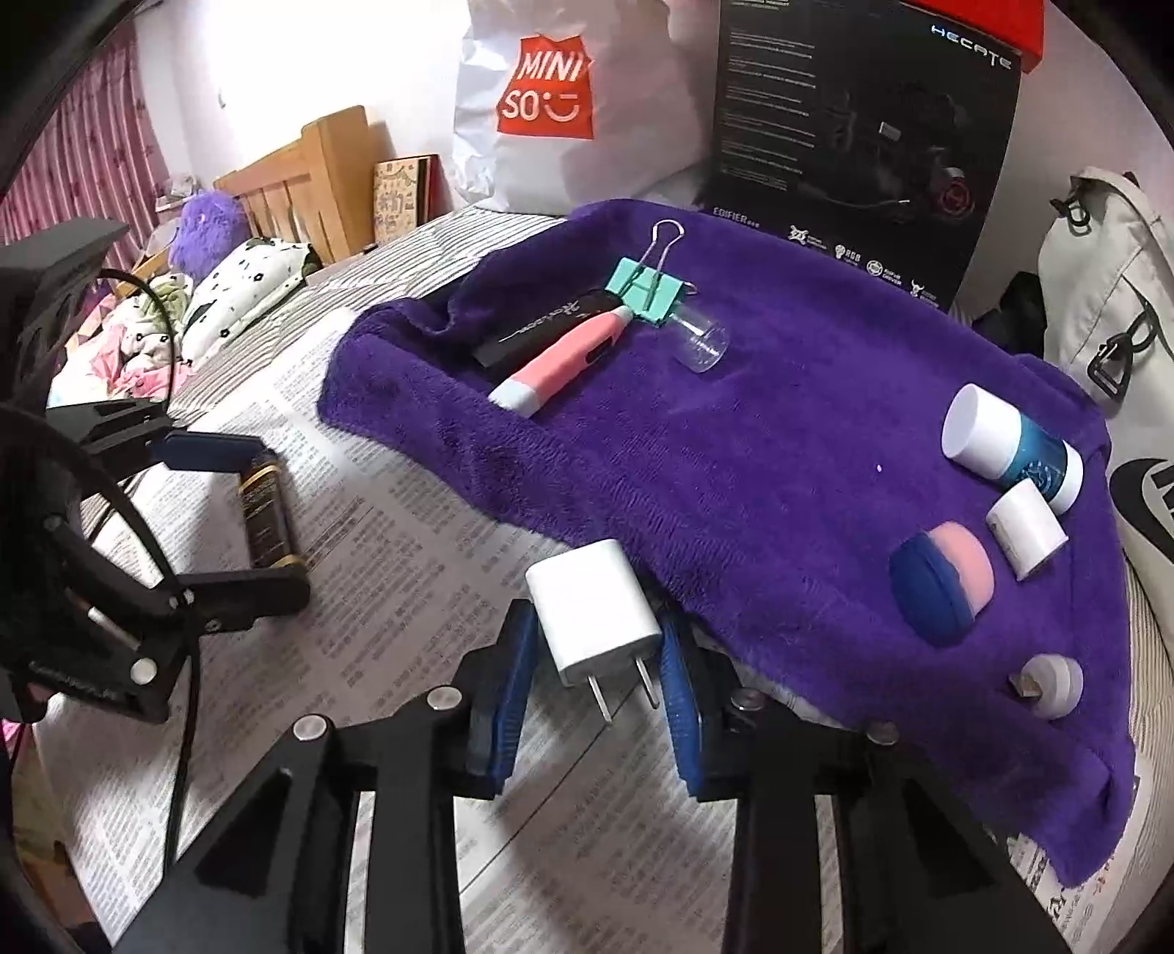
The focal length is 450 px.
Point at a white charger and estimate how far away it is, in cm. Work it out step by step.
Pixel: (596, 617)
Edge pixels: (551, 651), (653, 614)
Span in pixels = sqrt((653 - 551)**2 + (651 - 614)**2) = 109 px
Actual span ~ 2.6 cm
Distance from the camera = focal length * actual span / span in pixels = 450 * 2.6 / 109 = 10.7 cm
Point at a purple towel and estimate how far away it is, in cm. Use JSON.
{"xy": [768, 481], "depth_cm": 15.3}
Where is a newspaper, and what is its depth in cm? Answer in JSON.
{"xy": [593, 853], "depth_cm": 9.0}
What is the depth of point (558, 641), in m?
0.10
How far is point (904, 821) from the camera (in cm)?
4.4
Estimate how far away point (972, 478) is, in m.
0.15
